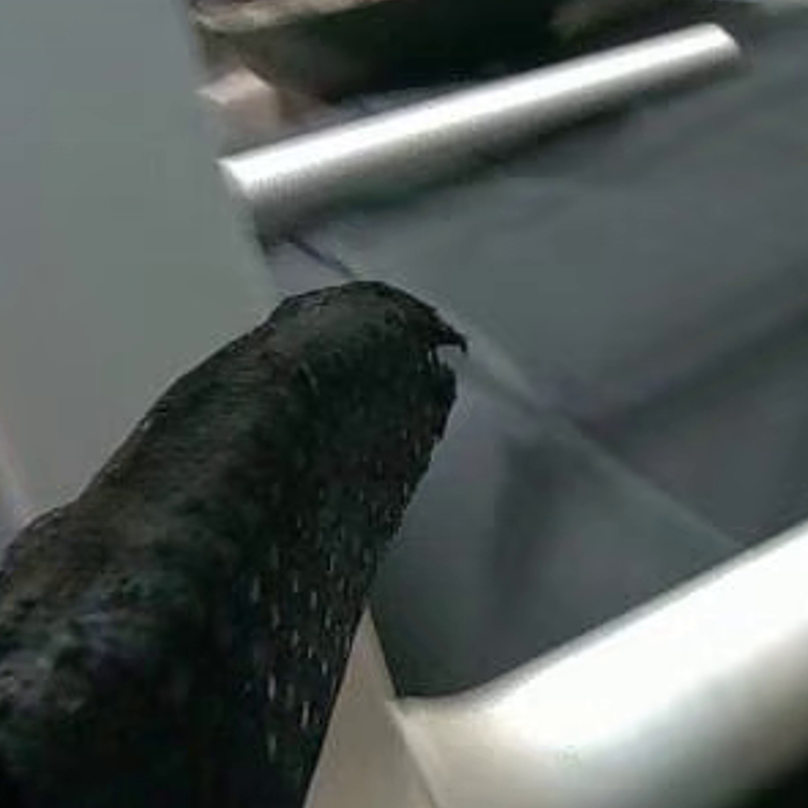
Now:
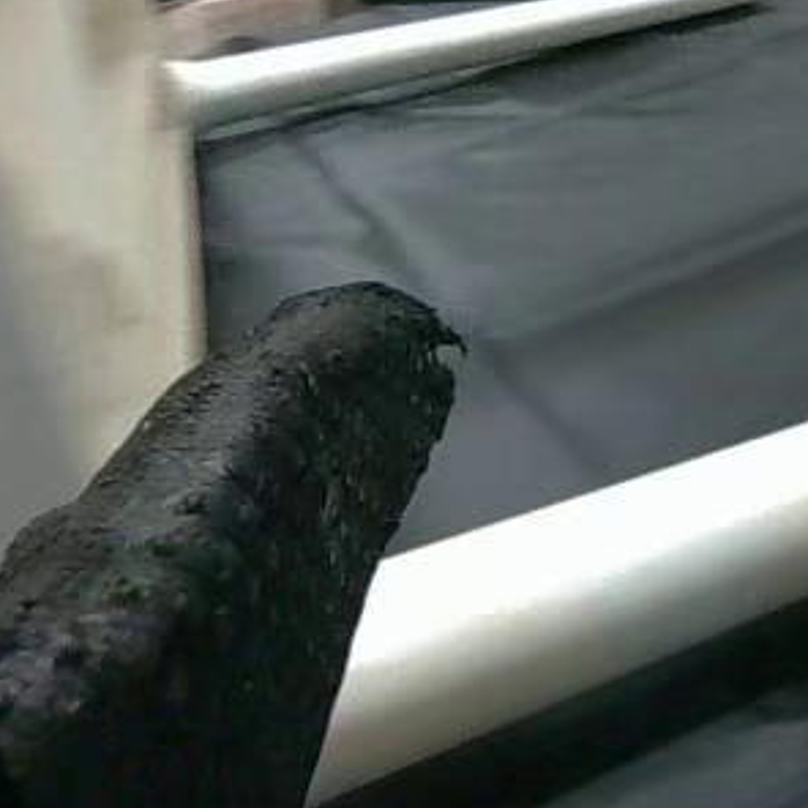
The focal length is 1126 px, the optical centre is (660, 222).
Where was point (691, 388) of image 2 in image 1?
[794, 438]
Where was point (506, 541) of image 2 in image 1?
[703, 604]
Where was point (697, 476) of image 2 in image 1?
out of view
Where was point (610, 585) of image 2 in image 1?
out of view
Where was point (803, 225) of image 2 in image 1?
out of view
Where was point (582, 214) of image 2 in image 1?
[623, 282]
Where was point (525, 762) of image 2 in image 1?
out of view
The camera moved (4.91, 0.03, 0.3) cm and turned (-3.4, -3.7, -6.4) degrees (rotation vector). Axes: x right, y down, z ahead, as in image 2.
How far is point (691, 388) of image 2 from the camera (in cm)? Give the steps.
Match in image 1: (794, 438)
Lens distortion: small
Without the rotation = (794, 438) rotated by (3.4, 3.7, 6.4) degrees = (845, 389)
Disparity in x = 845 − 691 = 154 px
Pixels from centre = 845 − 660 = 185 px
Depth = (focal length × move right − pixels from centre × move ahead) / disparity = (1126 × 4.91 − 185 × 0.3) / 154 = (5528.66 − 55.5) / 154 = 5473.16 / 154 = 35.5 cm
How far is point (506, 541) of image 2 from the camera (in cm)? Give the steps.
Match in image 1: (703, 604)
Lens distortion: small
Without the rotation = (703, 604) rotated by (3.4, 3.7, 6.4) degrees = (736, 538)
Disparity in x = 736 − 506 = 230 px
Pixels from centre = 736 − 660 = 76 px
Depth = (focal length × move right − pixels from centre × move ahead) / disparity = (1126 × 4.91 − 76 × 0.3) / 230 = (5528.66 − 22.8) / 230 = 5505.86 / 230 = 23.9 cm
